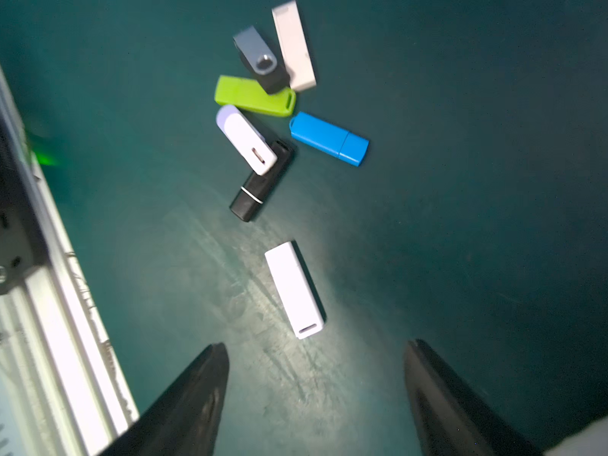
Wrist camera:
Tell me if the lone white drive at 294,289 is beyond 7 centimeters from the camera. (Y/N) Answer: Y
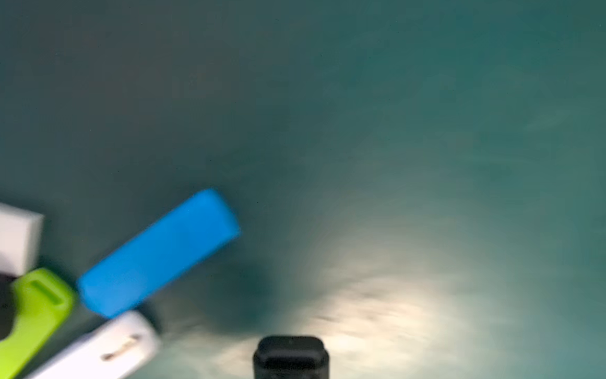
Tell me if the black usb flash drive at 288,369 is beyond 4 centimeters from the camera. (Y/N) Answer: Y
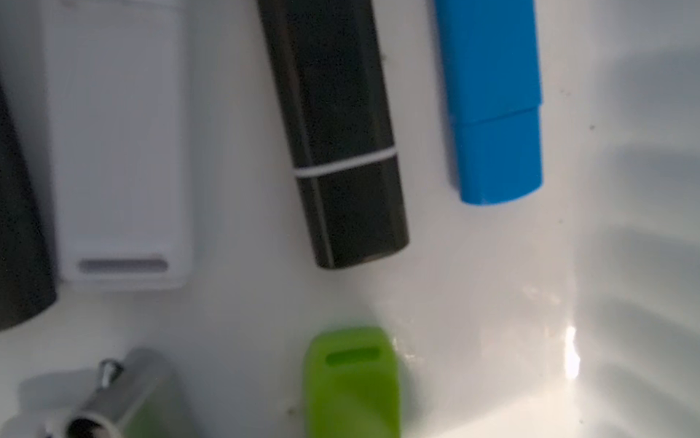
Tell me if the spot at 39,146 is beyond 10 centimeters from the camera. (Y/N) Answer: N
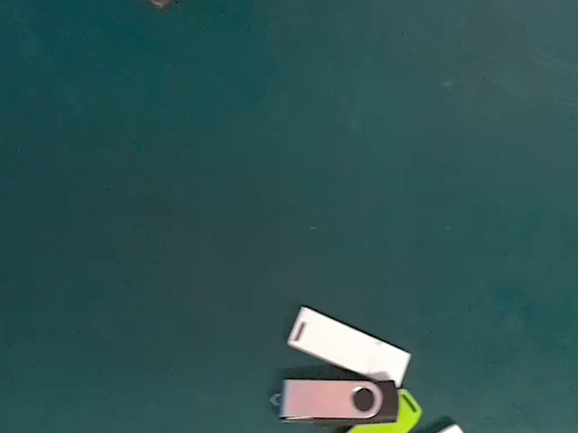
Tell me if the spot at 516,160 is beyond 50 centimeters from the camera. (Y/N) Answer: N
